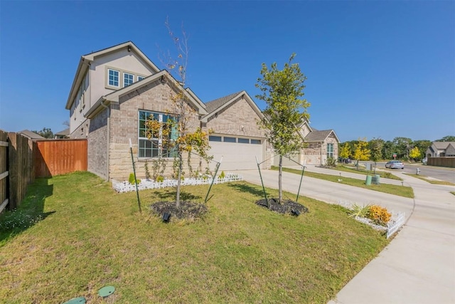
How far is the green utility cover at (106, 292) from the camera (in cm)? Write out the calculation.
Edge pixels: (97, 293), (115, 289)
Real size ≈ 23.5 cm
Apparent size = √((115 − 97)² + (293 − 289)²) = 18 px
Focal length ≈ 200 px
Depth = focal length × real size / apparent size = 200 × 23.5 / 18 = 261.1 cm
